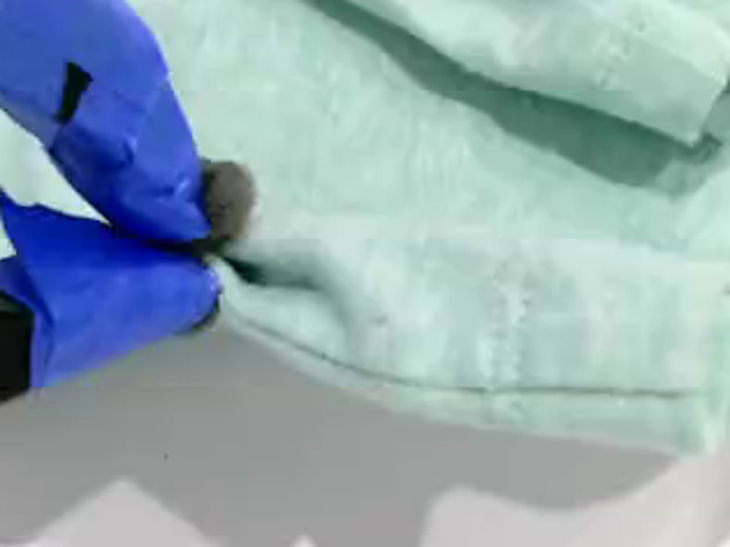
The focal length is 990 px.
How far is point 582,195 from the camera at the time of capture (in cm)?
15.9

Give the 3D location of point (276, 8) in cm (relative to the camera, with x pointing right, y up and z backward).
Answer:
(-1.6, 5.3, -18.2)

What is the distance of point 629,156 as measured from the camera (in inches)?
6.24

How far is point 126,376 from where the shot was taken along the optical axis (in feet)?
0.63

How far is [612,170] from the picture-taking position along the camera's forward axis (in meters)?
0.16

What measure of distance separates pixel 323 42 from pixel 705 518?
0.346 feet

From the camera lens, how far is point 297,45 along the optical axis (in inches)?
7.02

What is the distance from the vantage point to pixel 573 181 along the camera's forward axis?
16.0 centimetres

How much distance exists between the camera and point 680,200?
0.15m

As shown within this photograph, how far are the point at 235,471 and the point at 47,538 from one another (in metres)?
0.04

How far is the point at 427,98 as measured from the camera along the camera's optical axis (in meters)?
0.17

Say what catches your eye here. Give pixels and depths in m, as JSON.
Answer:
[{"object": "shirt", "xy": [504, 103], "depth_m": 0.165}]

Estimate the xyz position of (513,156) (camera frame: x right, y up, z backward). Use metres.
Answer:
(0.024, 0.021, -0.163)

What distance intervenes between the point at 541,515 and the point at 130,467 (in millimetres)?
76

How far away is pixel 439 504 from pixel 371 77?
0.263 ft
